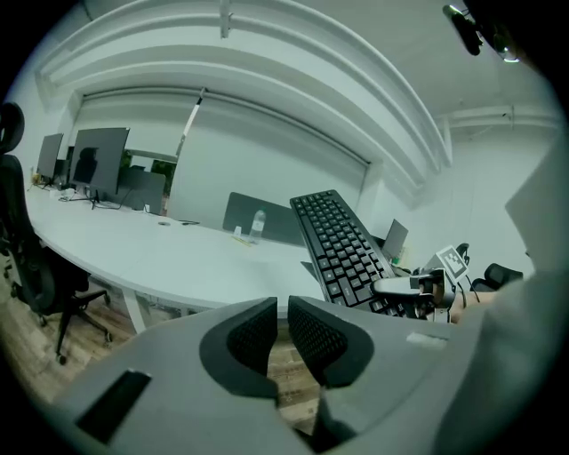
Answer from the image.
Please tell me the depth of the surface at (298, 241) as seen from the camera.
96.5 centimeters
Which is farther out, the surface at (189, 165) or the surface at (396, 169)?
The surface at (396, 169)
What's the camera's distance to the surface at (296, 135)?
89.2 centimeters
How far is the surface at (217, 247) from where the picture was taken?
58.7 centimeters
